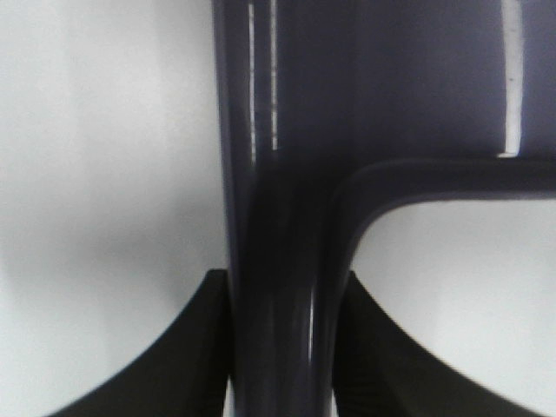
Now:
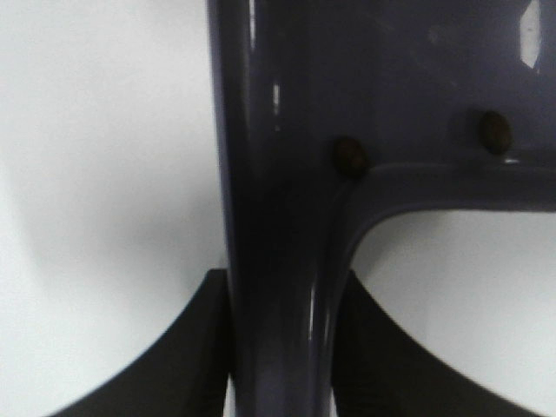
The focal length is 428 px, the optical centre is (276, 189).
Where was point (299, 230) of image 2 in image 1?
moved
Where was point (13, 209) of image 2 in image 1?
out of view
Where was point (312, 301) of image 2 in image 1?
moved
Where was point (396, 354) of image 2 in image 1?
on the gripper
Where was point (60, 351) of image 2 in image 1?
out of view
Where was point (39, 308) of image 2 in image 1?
out of view
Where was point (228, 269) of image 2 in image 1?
on the gripper
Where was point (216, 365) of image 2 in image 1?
on the gripper
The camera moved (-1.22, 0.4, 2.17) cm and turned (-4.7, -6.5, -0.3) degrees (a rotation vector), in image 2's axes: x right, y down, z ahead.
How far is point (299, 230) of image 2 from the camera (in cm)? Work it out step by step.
Same point in image 1: it moved, so can't triangulate
Depth ~ 12.0 cm
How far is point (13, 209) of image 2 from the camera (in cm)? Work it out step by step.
Same point in image 1: out of view, so can't triangulate
Depth ~ 11.7 cm
